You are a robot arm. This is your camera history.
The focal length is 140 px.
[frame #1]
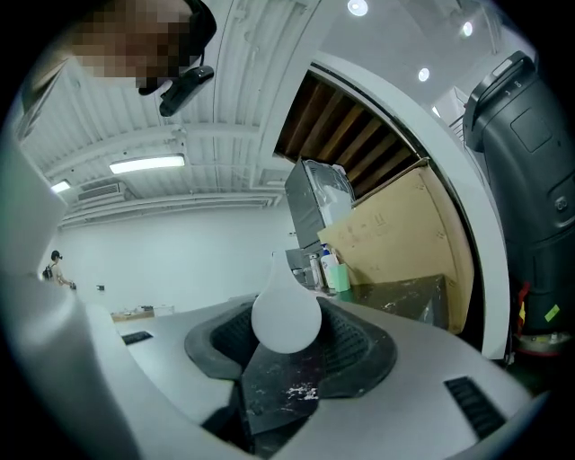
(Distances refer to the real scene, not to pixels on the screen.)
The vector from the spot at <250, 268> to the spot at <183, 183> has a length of 2.13 meters.
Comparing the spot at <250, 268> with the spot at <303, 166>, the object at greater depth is the spot at <250, 268>.
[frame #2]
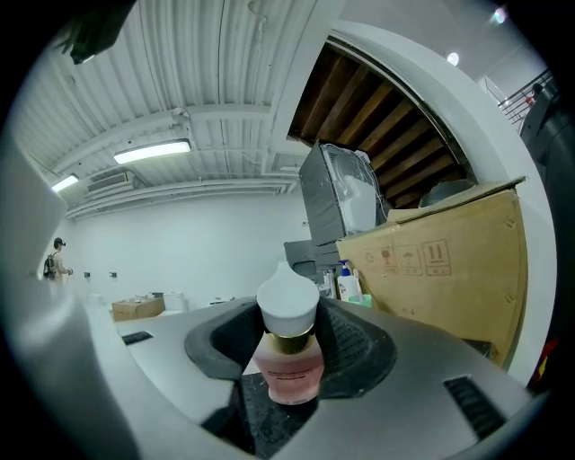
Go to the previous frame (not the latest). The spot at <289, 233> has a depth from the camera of 3.11 meters.
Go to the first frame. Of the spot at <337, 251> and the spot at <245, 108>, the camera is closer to the spot at <337, 251>.
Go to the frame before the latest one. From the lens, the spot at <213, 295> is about 2.09 meters away.
